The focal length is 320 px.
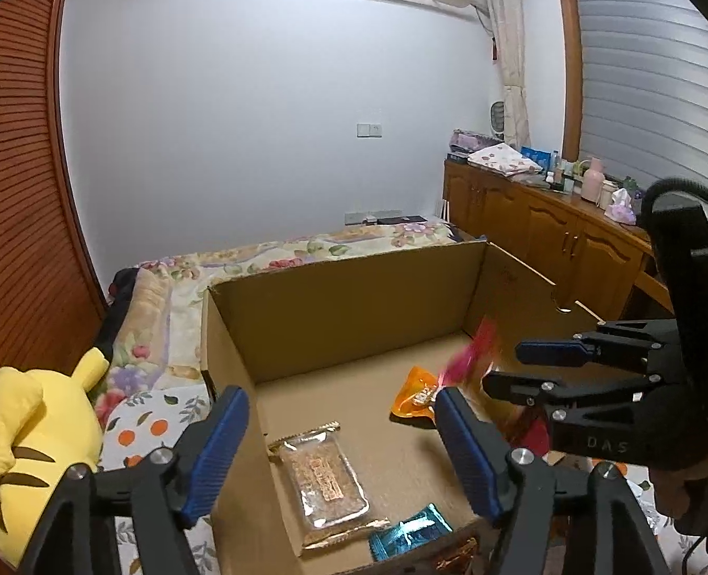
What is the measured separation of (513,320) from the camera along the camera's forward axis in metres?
0.320

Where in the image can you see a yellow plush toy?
[32, 430]

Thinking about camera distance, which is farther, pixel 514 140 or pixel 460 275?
pixel 514 140

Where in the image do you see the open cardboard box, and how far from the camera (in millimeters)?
[346,295], 313 millimeters

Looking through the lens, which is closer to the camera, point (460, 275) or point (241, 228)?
point (460, 275)

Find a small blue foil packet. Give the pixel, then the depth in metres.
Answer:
[411,532], 0.180 metres

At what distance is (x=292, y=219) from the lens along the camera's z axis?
203.0 centimetres

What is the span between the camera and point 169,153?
153.3cm

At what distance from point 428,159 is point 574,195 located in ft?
3.453

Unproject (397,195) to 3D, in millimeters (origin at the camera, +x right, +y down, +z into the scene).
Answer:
(305, -649, 2198)

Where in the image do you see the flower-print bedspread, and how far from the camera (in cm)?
[135,372], 56.4 cm

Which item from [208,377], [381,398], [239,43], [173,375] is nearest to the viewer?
[208,377]

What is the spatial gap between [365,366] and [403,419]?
0.084m

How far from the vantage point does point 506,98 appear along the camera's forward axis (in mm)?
1656

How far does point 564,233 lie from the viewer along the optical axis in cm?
130.7

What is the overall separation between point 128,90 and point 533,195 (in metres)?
2.309

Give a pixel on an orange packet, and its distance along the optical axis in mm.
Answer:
(417, 394), 286 mm

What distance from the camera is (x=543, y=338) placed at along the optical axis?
28.3 centimetres

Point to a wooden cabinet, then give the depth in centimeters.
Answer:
[545,232], 143.3 centimeters

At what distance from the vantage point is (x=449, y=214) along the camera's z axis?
2.256m

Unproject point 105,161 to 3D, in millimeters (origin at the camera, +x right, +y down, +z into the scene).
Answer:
(-1455, -781, 1373)

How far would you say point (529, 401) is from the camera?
0.494 ft

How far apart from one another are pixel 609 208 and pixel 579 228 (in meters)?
0.196
